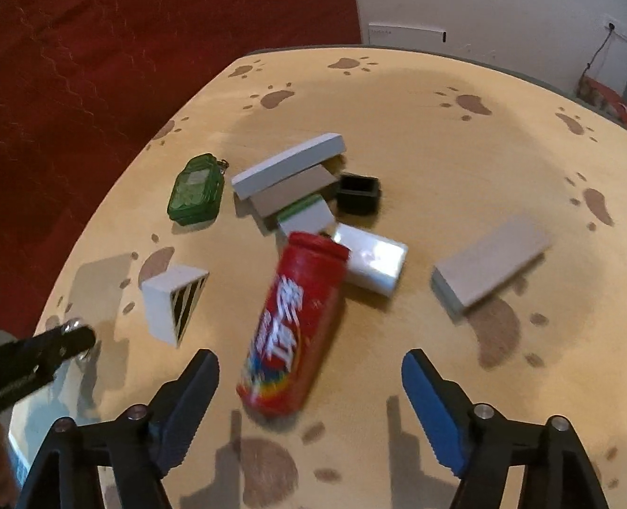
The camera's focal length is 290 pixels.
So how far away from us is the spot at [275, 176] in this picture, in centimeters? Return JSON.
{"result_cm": 20.7}

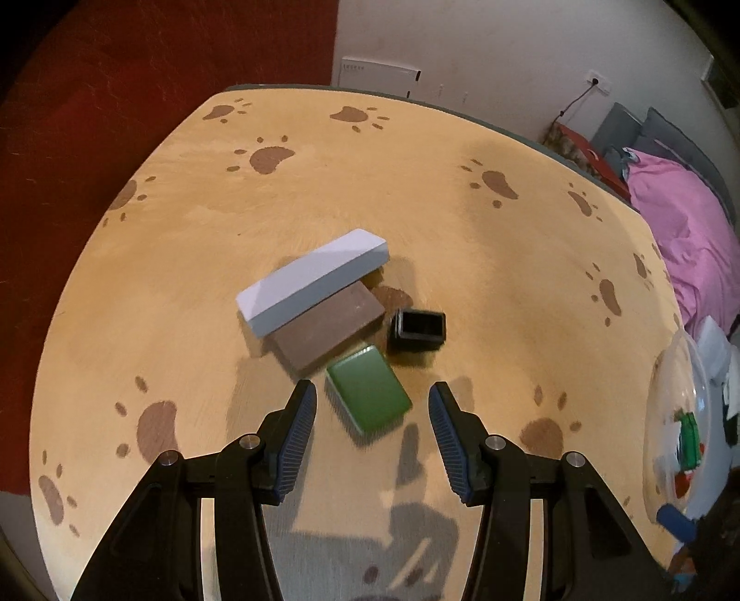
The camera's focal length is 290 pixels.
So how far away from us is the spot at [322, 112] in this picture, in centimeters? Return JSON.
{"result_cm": 25.9}

